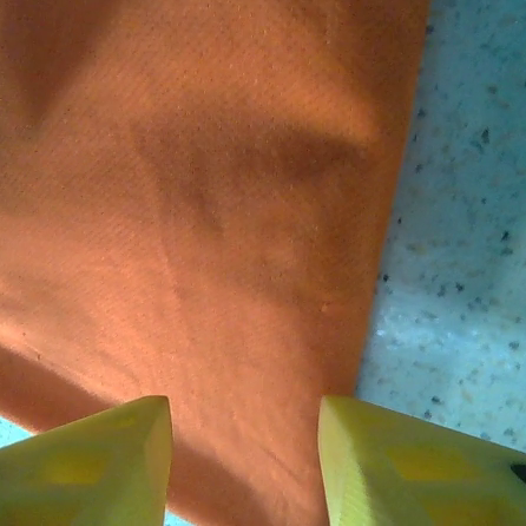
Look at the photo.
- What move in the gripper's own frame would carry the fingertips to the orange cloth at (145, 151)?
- left by 27 mm / up by 40 mm / forward by 58 mm
